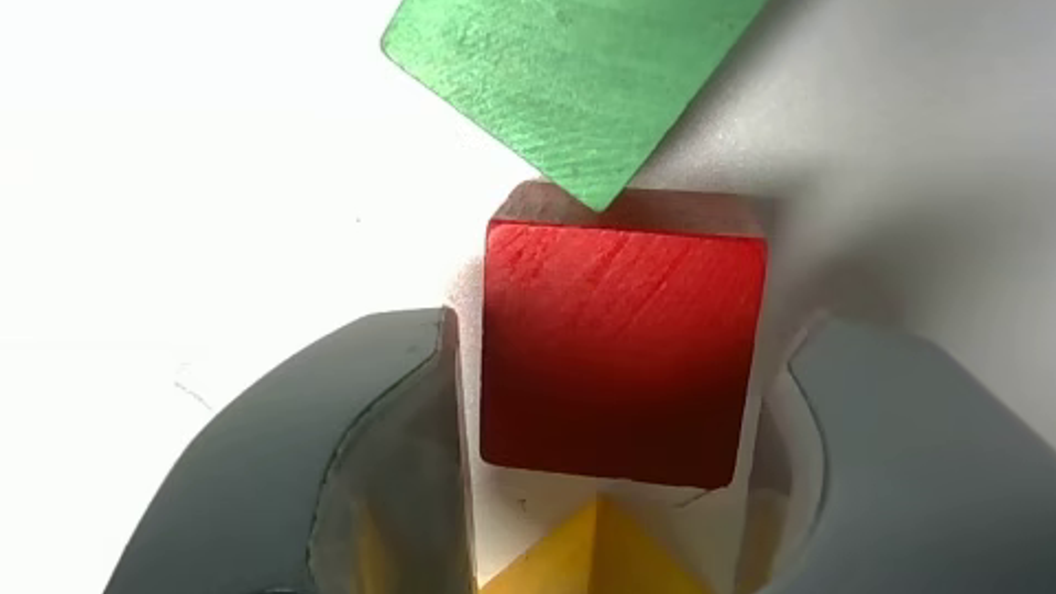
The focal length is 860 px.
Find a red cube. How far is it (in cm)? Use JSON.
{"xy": [619, 328], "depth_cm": 12.2}
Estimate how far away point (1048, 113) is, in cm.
13.9
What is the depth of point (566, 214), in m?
0.127
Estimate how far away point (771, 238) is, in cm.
15.5
